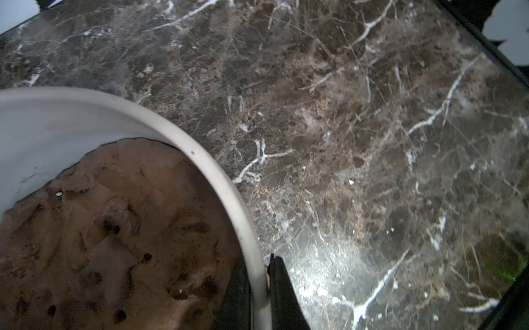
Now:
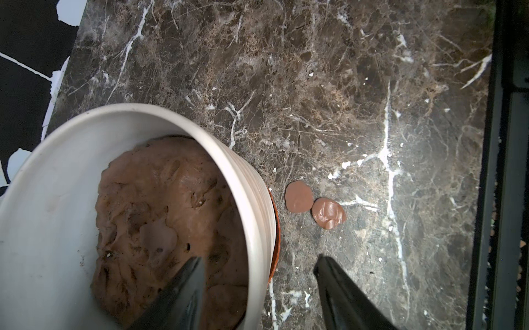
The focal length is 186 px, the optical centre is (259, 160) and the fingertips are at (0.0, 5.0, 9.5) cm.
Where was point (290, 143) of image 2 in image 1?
[288, 227]
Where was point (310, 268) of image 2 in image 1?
out of view
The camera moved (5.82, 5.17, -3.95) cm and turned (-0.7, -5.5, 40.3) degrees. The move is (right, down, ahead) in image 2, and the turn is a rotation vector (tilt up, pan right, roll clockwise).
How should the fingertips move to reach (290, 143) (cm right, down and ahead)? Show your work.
Same point in image 1: (288, 227)
Lens distortion: small
With the camera's turn undone = (288, 227) rotated by (0.7, 5.5, -40.3) degrees = (342, 185)
Parallax in x = 342 − 290 = 52 px
Pixels from centre = 342 − 259 = 83 px
Depth = (focal length × move right − pixels from centre × move ahead) / parallax = (186 × 5.82 − 83 × (-3.95)) / 52 = (1082.52 − (-327.85)) / 52 = 1410.37 / 52 = 27.1 cm
Right of the camera ≈ 4.4 cm
Down from the camera ≈ -2.2 cm
From the fingertips = (right, down, depth) − fingertips = (4.4, -2.2, 27.1) − (0.0, 5.0, 9.5) = (4.4, -7.2, 17.6) cm
Between the fingers? no
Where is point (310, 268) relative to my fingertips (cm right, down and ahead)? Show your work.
Same point in image 1: out of view, so can't triangulate
Depth by eye ≈ 25.2 cm
Right of the camera ≈ 6.9 cm
Down from the camera ≈ 13.8 cm
From the fingertips = (right, down, depth) − fingertips = (6.9, 13.8, 25.2) − (0.0, 5.0, 9.5) = (6.9, 8.8, 15.7) cm
Between the fingers? no
